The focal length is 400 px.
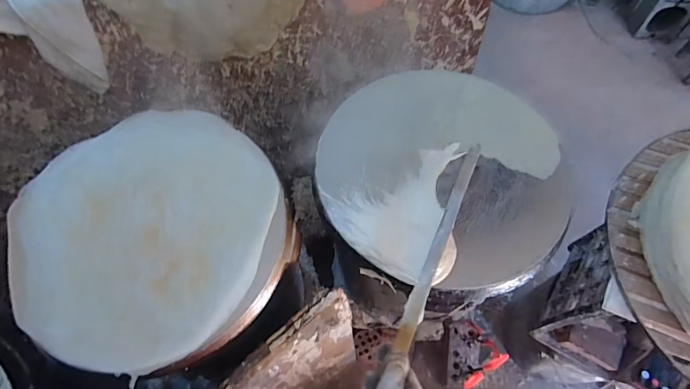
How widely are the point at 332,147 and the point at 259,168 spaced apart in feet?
0.39

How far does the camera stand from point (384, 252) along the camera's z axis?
0.55 meters

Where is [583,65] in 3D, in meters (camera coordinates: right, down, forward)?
(1.193, -0.643, 1.984)

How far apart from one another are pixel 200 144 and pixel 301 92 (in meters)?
0.35

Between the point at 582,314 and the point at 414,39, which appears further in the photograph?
the point at 414,39

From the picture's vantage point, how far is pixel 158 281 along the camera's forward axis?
0.53 m

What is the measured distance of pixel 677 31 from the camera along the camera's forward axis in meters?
1.97

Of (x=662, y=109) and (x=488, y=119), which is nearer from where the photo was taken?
(x=488, y=119)

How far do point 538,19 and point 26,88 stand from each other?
2.21 m

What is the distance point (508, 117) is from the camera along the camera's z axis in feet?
2.12

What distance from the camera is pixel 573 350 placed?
0.92 meters

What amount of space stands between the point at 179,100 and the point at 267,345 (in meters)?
0.54

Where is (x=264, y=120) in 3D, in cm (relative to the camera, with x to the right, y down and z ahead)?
(-19.7, -18.0, 96.3)

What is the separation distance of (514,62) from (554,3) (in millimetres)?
489

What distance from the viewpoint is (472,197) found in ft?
1.91

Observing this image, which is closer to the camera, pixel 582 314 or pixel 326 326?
pixel 326 326

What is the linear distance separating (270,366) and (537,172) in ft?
1.68

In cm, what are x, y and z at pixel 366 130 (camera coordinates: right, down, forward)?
(3.4, -10.1, 62.2)

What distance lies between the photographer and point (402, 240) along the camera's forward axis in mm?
558

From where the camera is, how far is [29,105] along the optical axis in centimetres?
75.3

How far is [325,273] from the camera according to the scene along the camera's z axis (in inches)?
43.78

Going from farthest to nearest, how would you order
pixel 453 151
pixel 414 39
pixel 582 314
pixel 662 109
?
pixel 662 109
pixel 414 39
pixel 582 314
pixel 453 151

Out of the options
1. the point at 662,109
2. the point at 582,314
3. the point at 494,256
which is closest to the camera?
the point at 494,256
